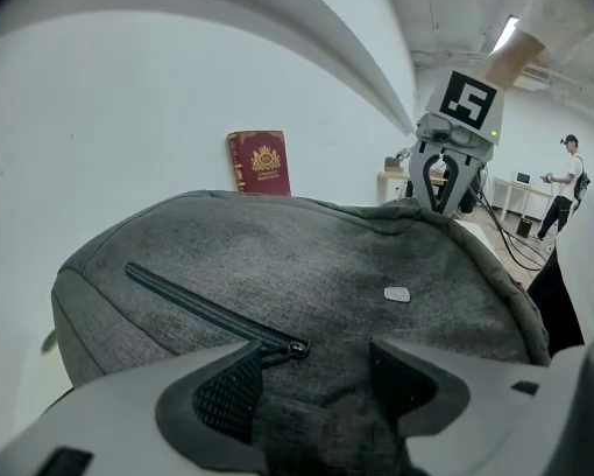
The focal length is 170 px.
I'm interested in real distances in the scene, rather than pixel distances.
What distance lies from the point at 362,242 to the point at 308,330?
0.090 metres

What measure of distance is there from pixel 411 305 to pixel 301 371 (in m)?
0.088

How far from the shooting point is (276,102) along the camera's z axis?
0.531 meters

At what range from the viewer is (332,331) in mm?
99

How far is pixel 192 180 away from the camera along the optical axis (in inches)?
15.46

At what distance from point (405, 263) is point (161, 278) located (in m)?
0.195

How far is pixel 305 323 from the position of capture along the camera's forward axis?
0.102 m

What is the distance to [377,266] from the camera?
0.432 ft

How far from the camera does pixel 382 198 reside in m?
1.861

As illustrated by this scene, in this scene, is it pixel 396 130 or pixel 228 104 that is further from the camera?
pixel 396 130

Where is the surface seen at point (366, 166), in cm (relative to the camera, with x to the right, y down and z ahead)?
(53.3, -57.6, 128.5)

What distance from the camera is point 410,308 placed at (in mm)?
103

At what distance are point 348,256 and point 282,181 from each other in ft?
1.512

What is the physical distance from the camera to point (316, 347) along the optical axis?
93 millimetres

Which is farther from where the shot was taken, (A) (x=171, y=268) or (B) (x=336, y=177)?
(B) (x=336, y=177)

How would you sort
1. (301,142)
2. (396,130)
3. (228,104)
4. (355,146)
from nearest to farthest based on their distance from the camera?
(228,104)
(301,142)
(355,146)
(396,130)

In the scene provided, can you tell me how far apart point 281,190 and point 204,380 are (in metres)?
0.544

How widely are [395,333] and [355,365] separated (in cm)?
3.5

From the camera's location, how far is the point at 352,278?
0.407 ft

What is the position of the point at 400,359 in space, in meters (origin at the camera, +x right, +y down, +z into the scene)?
(0.041, 0.049, 0.054)

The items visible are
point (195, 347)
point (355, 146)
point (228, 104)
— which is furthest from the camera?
point (355, 146)

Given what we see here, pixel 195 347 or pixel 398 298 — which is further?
pixel 398 298

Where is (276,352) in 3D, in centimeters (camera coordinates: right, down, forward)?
(-1.3, 6.6, 9.0)
